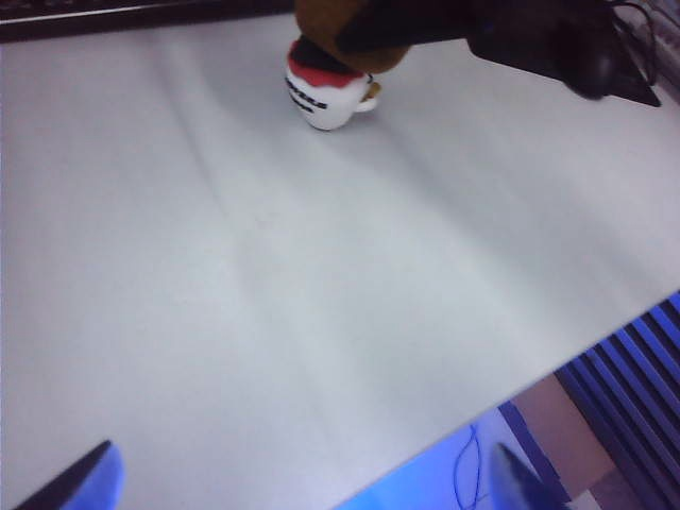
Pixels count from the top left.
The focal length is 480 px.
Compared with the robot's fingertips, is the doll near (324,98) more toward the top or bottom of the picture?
The doll near (324,98) is nearer the top of the picture than the robot's fingertips.

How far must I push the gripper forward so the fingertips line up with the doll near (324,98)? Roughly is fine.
Still 10 inches.

